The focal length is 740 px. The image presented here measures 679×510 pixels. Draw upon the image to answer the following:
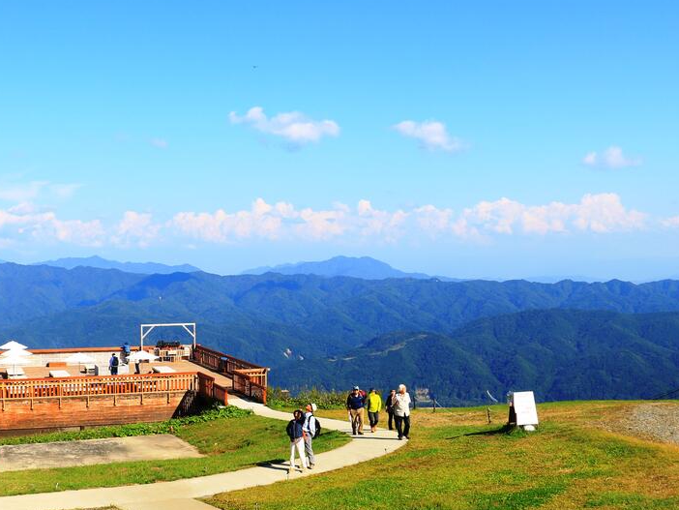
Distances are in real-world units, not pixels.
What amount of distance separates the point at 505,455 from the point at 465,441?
9.65 ft

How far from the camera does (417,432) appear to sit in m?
27.3

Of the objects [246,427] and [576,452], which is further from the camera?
[246,427]

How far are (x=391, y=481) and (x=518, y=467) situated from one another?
3322 mm

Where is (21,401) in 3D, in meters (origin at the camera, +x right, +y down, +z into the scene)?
(-14.08, 6.49, 32.14)

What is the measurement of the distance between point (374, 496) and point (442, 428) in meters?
10.7

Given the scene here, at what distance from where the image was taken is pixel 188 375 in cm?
3543

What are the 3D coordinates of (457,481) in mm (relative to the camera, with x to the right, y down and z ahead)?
(2933, 5643, 18630)

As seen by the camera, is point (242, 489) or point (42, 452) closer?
point (242, 489)

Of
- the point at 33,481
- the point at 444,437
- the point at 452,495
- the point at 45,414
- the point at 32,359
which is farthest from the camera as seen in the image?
the point at 32,359

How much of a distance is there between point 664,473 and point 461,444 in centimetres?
724

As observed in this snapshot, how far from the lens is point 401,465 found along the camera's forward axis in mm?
21250

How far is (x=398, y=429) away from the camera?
25632 millimetres

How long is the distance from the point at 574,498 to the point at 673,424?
9.97 meters

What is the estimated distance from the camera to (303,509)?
17.2m

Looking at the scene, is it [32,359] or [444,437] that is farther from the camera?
[32,359]

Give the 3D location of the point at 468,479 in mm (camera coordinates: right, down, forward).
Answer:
(3217, 5628, 18757)

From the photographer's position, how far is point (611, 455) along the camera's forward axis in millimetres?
19546

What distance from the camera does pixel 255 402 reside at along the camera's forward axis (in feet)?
117

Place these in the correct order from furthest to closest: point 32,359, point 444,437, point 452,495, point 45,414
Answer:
point 32,359 > point 45,414 > point 444,437 > point 452,495

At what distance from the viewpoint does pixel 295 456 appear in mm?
22647

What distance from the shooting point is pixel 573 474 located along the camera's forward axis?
18100 millimetres

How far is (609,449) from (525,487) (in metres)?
3.91
